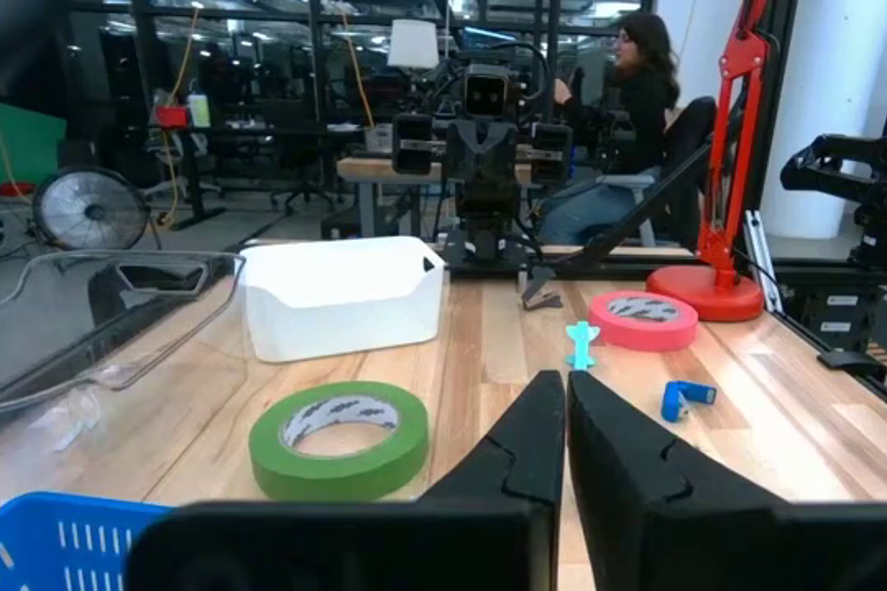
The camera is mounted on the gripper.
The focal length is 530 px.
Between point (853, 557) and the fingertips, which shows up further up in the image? the fingertips
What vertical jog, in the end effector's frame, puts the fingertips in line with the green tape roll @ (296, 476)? down: 15.4 centimeters
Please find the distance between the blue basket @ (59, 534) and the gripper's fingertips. 28.0 centimeters
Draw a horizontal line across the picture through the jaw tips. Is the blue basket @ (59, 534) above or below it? below
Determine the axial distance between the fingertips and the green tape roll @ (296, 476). 16.7 centimeters
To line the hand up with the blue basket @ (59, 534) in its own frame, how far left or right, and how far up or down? left: 22.6 centimeters and down: 13.3 centimeters
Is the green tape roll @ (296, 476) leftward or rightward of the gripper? left
